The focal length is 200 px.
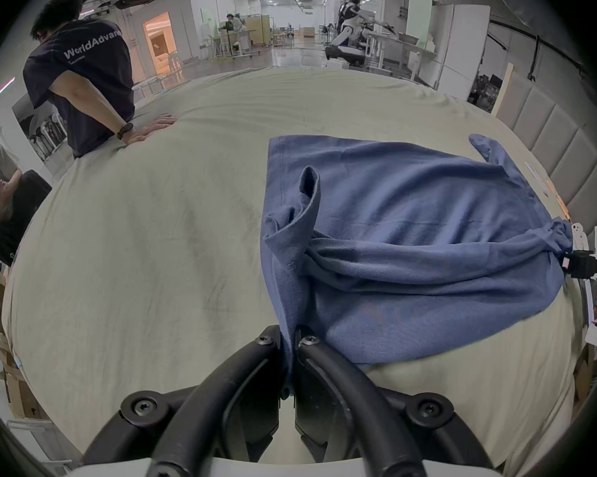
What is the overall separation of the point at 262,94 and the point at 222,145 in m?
0.246

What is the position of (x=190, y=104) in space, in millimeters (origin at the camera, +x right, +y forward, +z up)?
(-292, 412, 375)

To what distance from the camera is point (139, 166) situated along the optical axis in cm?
26.4

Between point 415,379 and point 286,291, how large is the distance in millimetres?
126

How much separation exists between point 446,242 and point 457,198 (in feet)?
0.269

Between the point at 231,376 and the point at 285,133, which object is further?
the point at 285,133

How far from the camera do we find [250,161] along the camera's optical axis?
246 millimetres

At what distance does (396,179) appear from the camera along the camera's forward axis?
203 millimetres

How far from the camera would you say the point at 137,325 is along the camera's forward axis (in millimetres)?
134

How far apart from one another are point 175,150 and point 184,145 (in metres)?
0.019

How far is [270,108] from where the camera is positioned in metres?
0.343

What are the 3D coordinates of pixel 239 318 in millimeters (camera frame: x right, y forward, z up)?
(-46, 145, -64)

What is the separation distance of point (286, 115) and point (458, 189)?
30.6 cm

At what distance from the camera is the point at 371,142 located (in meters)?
0.252

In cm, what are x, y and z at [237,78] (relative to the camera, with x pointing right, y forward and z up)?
(-20.6, 52.5, 56.8)

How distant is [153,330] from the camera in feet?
0.438

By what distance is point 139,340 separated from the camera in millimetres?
127

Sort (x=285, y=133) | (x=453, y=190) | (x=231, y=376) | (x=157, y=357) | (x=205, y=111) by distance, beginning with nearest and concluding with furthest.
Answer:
(x=231, y=376)
(x=157, y=357)
(x=453, y=190)
(x=285, y=133)
(x=205, y=111)

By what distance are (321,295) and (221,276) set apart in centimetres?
8.8

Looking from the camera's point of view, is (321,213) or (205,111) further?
(205,111)

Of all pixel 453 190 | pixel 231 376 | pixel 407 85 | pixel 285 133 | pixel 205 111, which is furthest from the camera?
pixel 407 85

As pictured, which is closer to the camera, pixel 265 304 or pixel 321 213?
pixel 265 304

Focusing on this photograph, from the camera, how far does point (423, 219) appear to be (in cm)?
17.5
